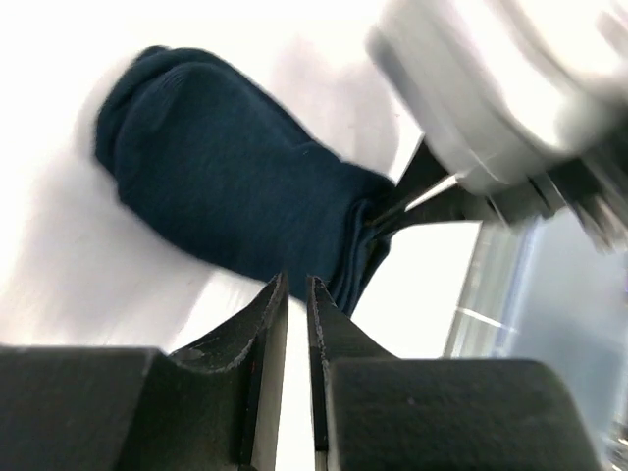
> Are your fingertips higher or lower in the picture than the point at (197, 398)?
Higher
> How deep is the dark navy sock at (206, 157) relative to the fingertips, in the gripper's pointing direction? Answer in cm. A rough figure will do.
Around 6 cm
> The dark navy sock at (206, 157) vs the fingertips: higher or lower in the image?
Higher
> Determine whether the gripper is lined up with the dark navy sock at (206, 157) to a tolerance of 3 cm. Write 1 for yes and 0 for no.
0
